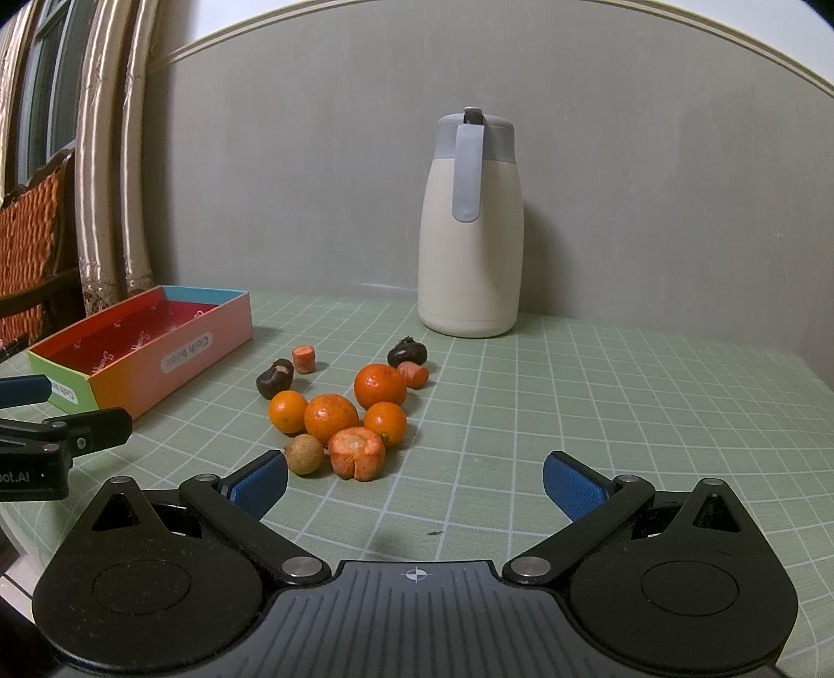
> Does the carrot stub measure wider than 0.06 meters? (yes/no)
No.
> How do I get the carrot stub at x=357, y=452 to the location of the brown longan at x=304, y=454? Answer in camera directions: left/right, up/down, forward/back. Answer in m.
Left: 0.034 meters, down: 0.001 meters, back: 0.003 meters.
